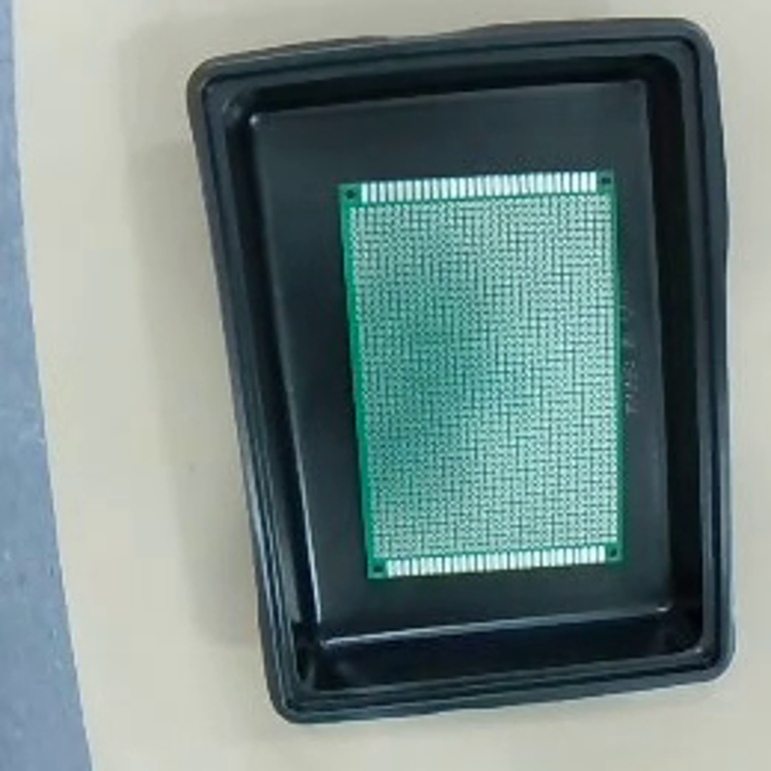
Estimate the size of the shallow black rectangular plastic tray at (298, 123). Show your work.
Actual size ≈ 18.9 cm
Edge pixels: (447, 37), (508, 702)
Size in pixels = √((508 − 447)² + (702 − 37)²) = 668 px
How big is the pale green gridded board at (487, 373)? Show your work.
Actual size ≈ 11.9 cm
Edge pixels: (476, 179), (499, 569)
Size in pixels = √((499 − 476)² + (569 − 179)²) = 391 px
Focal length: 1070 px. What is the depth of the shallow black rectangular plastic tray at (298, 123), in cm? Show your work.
Depth = focal length × actual size / size in pixels = 1070 × 18.9 / 668 = 30.3 cm
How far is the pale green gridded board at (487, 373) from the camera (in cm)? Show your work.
Depth = focal length × actual size / size in pixels = 1070 × 11.9 / 391 = 32.6 cm
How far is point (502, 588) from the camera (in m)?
0.332
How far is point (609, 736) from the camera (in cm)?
35.2
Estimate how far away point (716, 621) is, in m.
0.304
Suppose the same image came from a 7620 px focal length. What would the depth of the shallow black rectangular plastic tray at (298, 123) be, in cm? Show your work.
Depth = focal length × actual size / size in pixels = 7620 × 18.9 / 668 = 215.6 cm
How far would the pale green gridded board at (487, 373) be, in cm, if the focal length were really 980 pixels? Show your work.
Depth = focal length × actual size / size in pixels = 980 × 11.9 / 391 = 29.8 cm
